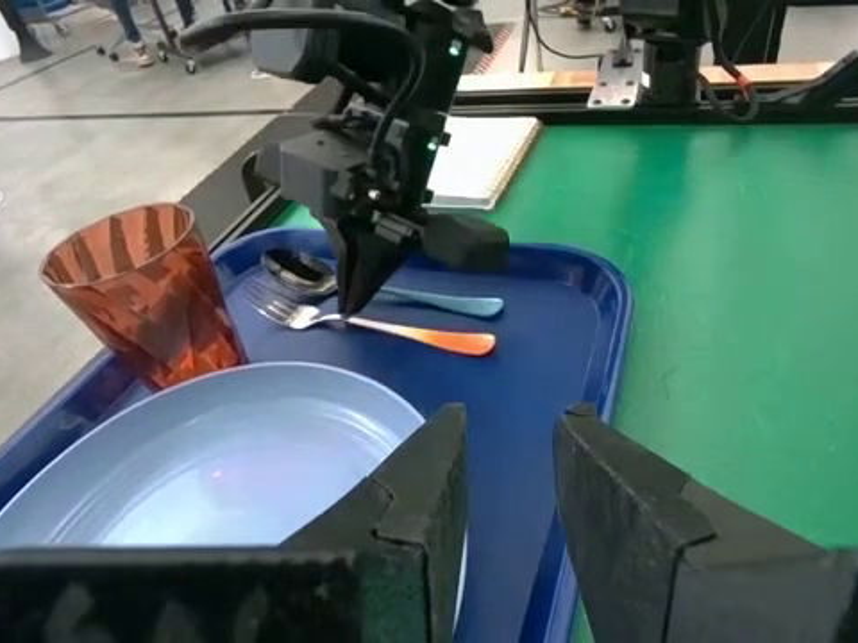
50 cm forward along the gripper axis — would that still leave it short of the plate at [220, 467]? no
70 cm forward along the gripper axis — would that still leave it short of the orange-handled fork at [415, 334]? no
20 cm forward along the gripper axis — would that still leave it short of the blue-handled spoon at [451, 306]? yes
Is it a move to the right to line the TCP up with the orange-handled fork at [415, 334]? no
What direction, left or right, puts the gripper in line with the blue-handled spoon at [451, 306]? Left for the blue-handled spoon at [451, 306].
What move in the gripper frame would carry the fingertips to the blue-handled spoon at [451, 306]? The hand-frame displacement from the fingertips to the blue-handled spoon at [451, 306] is 1.6 cm left, 8.2 cm down and 33.0 cm forward.
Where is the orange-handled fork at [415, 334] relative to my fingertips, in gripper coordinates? Go 4.2 cm left, 9.6 cm down and 30.4 cm forward.
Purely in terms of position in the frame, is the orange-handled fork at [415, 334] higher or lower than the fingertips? In the frame, the orange-handled fork at [415, 334] appears higher than the fingertips.
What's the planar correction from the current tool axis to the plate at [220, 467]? To line the gripper up with the plate at [220, 467] in its own frame, it should move 15.7 cm left and 14.7 cm down.
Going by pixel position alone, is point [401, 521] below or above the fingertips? Point [401, 521] appears below the fingertips in the photo.
